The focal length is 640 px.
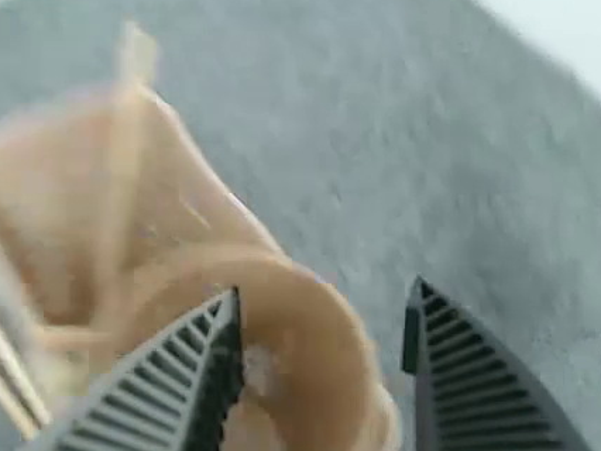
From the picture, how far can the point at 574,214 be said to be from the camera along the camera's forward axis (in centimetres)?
36.5

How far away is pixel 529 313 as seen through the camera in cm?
33.9

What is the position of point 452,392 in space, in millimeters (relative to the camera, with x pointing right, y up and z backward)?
(22, -25, -97)

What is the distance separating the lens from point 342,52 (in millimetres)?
448

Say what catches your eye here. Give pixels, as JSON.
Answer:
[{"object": "basket", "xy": [20, 179]}, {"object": "upright chopstick", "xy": [124, 167]}, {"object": "paper cup", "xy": [288, 420]}]

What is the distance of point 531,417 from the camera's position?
90 millimetres

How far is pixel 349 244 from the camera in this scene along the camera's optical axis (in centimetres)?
37.0

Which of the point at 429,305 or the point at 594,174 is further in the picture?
the point at 594,174

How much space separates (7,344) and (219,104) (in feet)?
0.648

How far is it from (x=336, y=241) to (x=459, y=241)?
0.069 metres

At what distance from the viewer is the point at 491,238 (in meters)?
0.363

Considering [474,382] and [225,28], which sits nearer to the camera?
[474,382]

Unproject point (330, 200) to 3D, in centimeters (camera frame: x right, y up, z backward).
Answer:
(1.8, 1.5, -38.8)

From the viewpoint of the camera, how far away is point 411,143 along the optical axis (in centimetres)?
40.2

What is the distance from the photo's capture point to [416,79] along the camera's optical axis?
428 mm

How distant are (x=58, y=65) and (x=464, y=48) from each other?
0.291 metres

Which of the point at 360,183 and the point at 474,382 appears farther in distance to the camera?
the point at 360,183

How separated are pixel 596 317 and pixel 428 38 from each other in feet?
0.718
